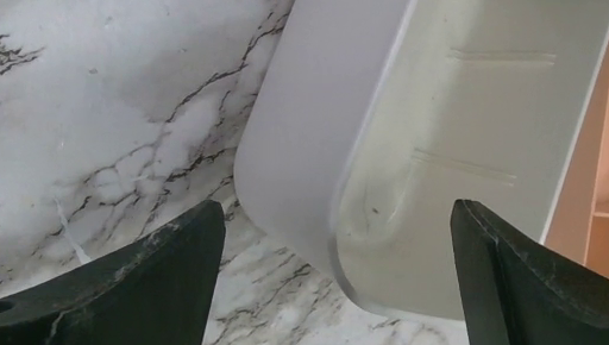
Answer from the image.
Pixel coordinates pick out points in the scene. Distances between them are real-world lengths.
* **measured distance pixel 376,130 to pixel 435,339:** 134 mm
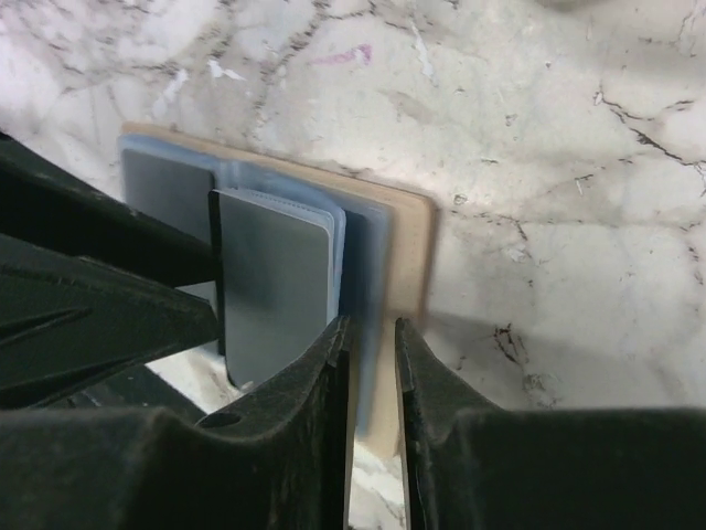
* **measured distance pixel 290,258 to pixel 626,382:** 108 mm
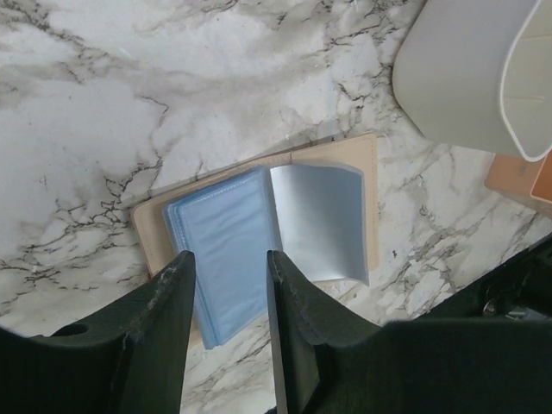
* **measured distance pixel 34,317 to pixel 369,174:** 224 mm
